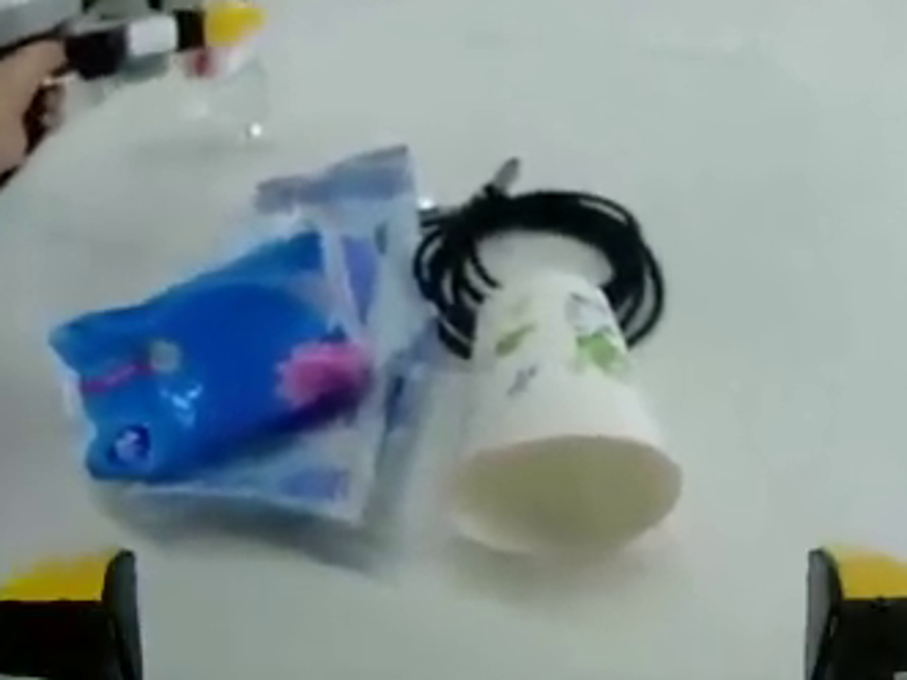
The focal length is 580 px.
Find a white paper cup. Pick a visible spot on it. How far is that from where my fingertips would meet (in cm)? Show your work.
Where the fingertips would meet: pixel (514, 542), depth: about 12.8 cm
White paper cup: pixel (568, 472), depth: about 15.1 cm
Forward = object depth - fingertip depth = 15.1 - 12.8 = 2.3 cm
Right of the fingertips: about 1.6 cm
Down from the fingertips: about -1.0 cm
Total distance = sqrt(forward^2 + right^2 + down^2) = sqrt(2.3^2 + 1.6^2 + (-1.0)^2) = 3.0 cm
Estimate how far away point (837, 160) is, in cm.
30.9
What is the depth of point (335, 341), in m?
0.221
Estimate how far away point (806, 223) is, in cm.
27.4
